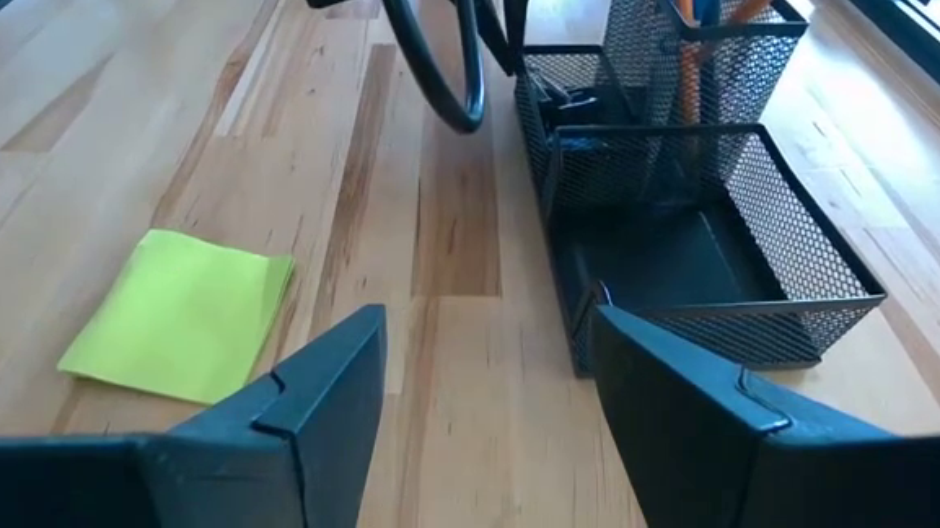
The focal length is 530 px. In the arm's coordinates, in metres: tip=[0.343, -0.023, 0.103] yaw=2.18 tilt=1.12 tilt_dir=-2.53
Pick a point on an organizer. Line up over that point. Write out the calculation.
Organizer: at (693, 237)
Where the gripper would land: (470, 500)
Offset right in the image ≈ 0.118 m
Offset up in the image ≈ 0.126 m
Image right, in the arm's axes = (cos(yaw), sin(yaw)) = (cos(2.18), sin(2.18)) = (-0.572, 0.820)
Image up, in the arm's axes = (-sin(yaw), cos(yaw)) = (-0.820, -0.572)
Move = offset right × image right + offset up × image up = 0.118 × (-0.572, 0.820) + 0.126 × (-0.820, -0.572) = (-0.171, 0.025) m
New position = tip + move = (0.343, -0.023) + (-0.171, 0.025) = (0.172, 0.002) m
Length of the move = √((-0.171)² + 0.025²) = 0.173 m
Lined up to begin with (within 0.02 m)? 0.173 ≥ 0.02, so no
